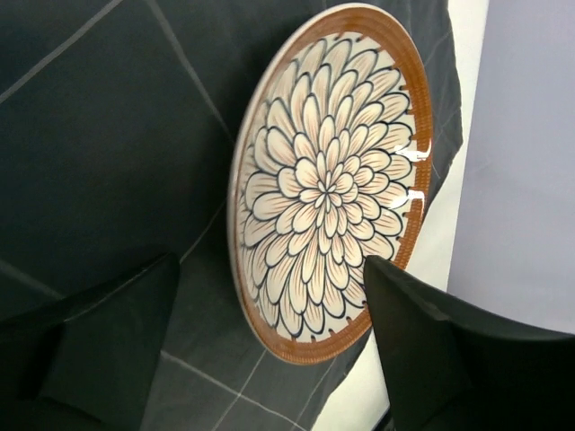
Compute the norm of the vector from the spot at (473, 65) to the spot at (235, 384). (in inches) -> 16.9
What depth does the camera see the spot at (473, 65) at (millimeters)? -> 409
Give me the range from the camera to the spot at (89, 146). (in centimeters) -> 11.7
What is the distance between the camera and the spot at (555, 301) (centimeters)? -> 50.7
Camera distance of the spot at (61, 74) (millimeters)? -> 106
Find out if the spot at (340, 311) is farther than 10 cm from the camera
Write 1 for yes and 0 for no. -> 1
